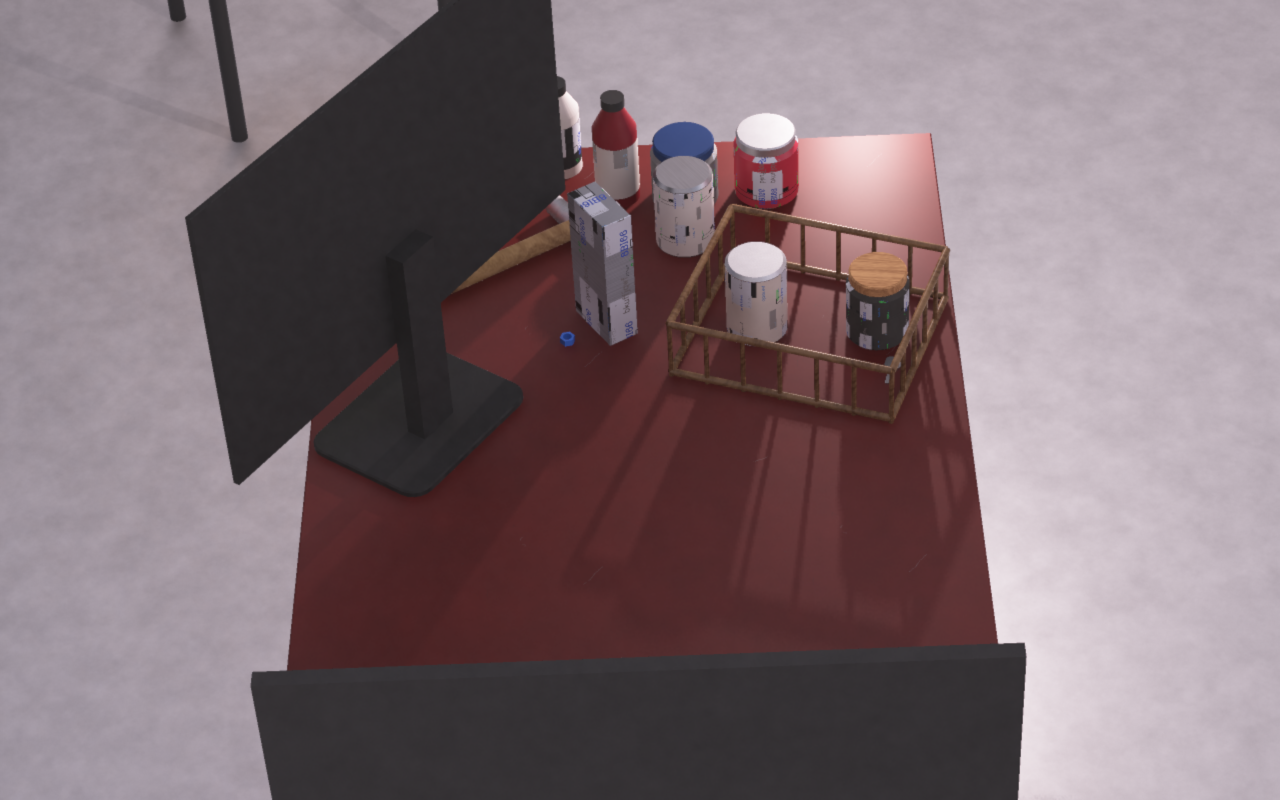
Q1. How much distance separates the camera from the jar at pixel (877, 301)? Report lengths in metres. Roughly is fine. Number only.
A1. 3.7

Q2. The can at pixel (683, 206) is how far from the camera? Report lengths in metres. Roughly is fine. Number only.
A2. 3.8

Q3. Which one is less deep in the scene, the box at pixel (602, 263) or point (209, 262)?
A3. point (209, 262)

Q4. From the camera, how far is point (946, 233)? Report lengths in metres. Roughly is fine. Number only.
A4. 4.9

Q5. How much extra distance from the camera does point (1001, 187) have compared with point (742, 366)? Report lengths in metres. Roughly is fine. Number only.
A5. 1.3

